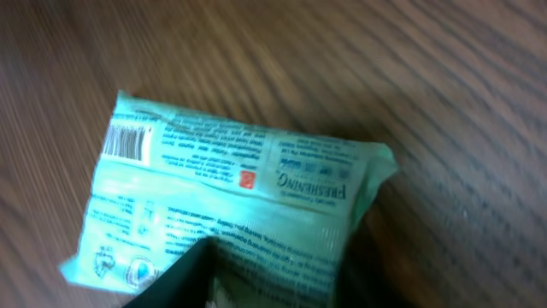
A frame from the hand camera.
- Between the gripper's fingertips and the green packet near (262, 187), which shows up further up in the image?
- the green packet near (262, 187)
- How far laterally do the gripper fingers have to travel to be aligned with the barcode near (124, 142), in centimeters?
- left by 6cm
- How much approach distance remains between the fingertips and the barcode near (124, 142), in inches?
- 1in
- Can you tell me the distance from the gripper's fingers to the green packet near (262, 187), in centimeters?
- 3cm
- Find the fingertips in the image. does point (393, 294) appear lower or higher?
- lower
